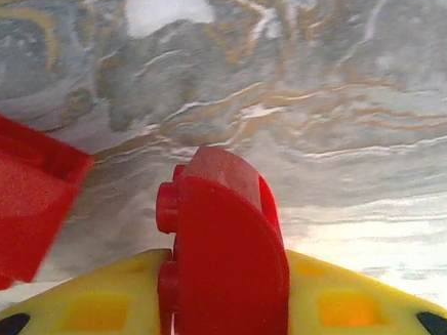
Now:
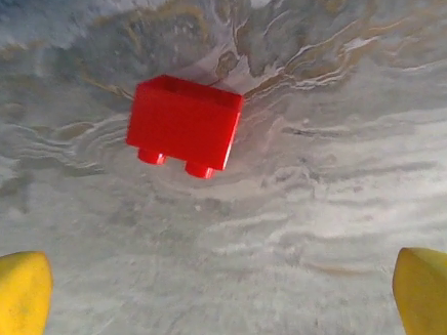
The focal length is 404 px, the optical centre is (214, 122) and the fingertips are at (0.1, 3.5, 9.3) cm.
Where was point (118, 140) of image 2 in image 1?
out of view
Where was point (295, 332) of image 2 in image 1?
out of view
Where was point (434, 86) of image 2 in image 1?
[335, 180]
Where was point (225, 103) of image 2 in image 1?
[60, 166]
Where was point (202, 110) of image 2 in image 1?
[15, 177]
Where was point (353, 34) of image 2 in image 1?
[253, 98]
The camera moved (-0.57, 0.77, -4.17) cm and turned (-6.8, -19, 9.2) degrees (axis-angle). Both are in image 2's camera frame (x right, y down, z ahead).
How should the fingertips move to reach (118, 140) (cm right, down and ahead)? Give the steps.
Match in image 1: out of view, so can't triangulate
Depth by eye ≈ 15.6 cm
Right of the camera = (x - centre x) × depth / focal length = (118 - 214) × 15.6 / 404 = -3.7 cm
Down from the camera = (y - centre y) × depth / focal length = (140 - 122) × 15.6 / 404 = 0.7 cm
Offset = (right, down, depth) - fingertips = (-3.7, 0.7, 15.6) - (0.1, 3.5, 9.3) = (-3.8, -2.8, 6.3) cm
Would closing now pinch that exact spot? no
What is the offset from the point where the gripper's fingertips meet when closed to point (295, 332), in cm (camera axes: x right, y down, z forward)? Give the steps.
Match in image 1: out of view, so can't triangulate
Depth by eye ≈ 16.4 cm
Right of the camera = (x - centre x) × depth / focal length = (295 - 214) × 16.4 / 404 = 3.3 cm
Down from the camera = (y - centre y) × depth / focal length = (332 - 122) × 16.4 / 404 = 8.5 cm
Offset = (right, down, depth) - fingertips = (3.3, 8.5, 16.4) - (0.1, 3.5, 9.3) = (3.2, 5.0, 7.1) cm
Would closing now pinch that exact spot? no
